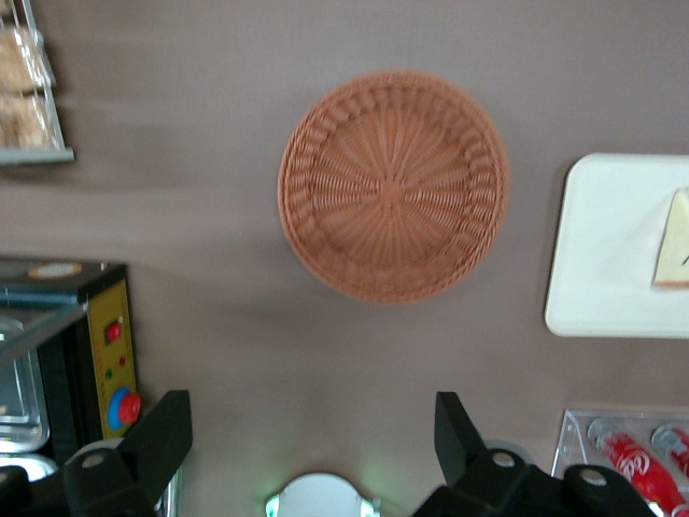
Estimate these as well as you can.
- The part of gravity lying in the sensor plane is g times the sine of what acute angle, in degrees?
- 15 deg
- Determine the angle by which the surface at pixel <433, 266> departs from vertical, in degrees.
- 43 deg
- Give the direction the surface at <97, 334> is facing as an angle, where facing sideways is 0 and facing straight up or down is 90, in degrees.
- 1 deg
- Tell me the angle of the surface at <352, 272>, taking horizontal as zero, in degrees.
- 52 deg
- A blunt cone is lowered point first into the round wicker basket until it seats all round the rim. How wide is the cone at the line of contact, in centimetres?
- 27.4 centimetres
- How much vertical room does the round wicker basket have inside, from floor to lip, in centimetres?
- 4.5 centimetres
